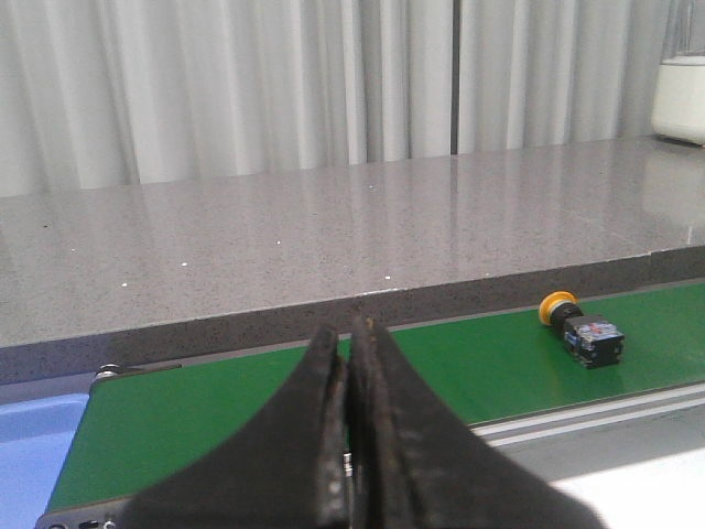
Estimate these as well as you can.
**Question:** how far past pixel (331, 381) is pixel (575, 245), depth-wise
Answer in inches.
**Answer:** Pixel (575, 245) is 22.5 in farther back.

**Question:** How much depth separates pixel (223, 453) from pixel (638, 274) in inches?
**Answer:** 22.3 in behind.

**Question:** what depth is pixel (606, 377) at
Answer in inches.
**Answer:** About 17.6 in.

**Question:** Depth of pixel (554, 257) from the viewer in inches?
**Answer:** Approximately 25.0 in.

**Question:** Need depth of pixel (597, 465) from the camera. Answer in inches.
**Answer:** Its depth is about 17.9 in.

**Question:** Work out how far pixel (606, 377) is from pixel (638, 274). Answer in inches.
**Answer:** 9.2 in

